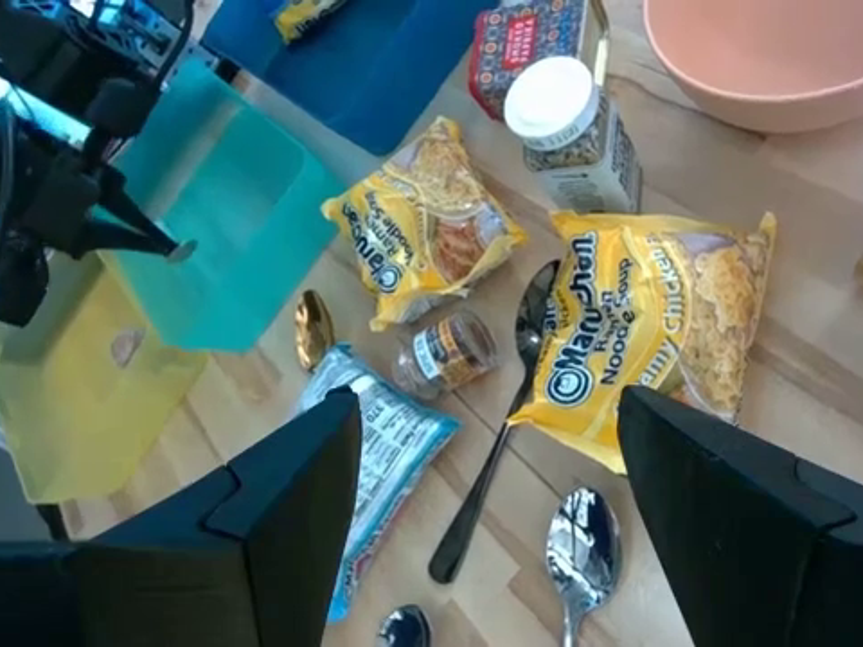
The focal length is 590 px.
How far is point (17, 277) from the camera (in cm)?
38.7
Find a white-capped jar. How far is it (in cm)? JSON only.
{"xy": [561, 115], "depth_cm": 27.2}
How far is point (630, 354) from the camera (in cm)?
27.2
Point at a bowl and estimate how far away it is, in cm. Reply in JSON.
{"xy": [788, 65], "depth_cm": 32.5}
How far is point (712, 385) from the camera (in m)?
0.266
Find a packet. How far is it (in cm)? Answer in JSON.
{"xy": [660, 281], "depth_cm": 27.6}
